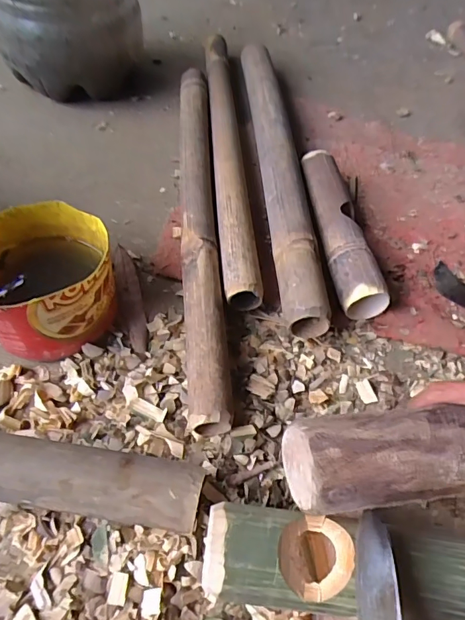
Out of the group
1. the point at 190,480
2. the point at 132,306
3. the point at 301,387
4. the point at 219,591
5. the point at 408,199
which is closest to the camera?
the point at 219,591

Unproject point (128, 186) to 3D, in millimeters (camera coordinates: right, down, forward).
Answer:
(-155, -185, 680)

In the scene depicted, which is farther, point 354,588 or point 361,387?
point 361,387

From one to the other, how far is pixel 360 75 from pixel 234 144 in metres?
0.41

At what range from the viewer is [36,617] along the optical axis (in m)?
0.36

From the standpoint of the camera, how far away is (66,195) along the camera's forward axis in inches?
25.70

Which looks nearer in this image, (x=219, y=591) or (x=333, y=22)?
(x=219, y=591)

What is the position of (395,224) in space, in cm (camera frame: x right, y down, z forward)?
(23.5, -12.4, 65.4)

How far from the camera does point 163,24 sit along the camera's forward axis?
1.02m

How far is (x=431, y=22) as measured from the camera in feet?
3.50

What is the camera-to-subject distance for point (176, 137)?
76.0cm

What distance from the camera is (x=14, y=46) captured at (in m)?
0.71

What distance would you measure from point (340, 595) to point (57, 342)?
1.129ft

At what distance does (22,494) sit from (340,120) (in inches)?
29.53

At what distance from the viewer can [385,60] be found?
3.135 feet

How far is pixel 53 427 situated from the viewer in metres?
0.45

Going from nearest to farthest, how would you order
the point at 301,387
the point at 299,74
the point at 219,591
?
1. the point at 219,591
2. the point at 301,387
3. the point at 299,74

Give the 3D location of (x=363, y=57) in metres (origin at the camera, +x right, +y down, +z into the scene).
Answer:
(0.278, -0.532, 0.959)

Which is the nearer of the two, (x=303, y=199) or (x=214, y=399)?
(x=214, y=399)

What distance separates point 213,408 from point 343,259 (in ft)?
0.80

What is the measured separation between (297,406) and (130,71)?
2.079 feet

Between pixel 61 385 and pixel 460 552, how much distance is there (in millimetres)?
395

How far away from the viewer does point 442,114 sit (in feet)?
2.74
